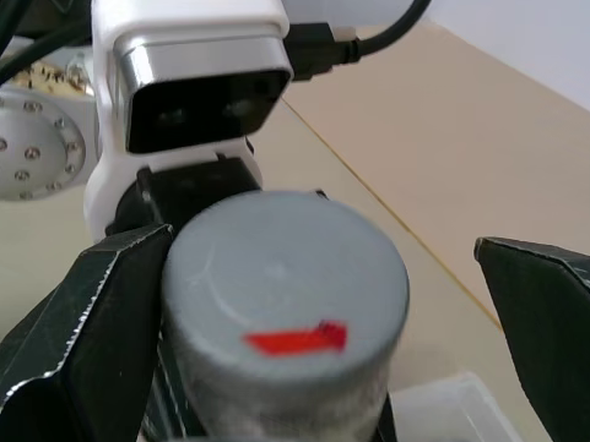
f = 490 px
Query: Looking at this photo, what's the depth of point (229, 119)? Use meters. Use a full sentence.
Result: The depth of point (229, 119) is 0.137 meters.
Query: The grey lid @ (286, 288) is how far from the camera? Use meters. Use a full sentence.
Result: The grey lid @ (286, 288) has a depth from the camera of 0.085 meters.
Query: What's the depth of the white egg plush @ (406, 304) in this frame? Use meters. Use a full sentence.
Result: I'd need a view that shows the white egg plush, and this one doesn't.
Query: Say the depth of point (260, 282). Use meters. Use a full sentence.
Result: The distance between the lens and point (260, 282) is 0.086 meters.
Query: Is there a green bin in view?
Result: No.
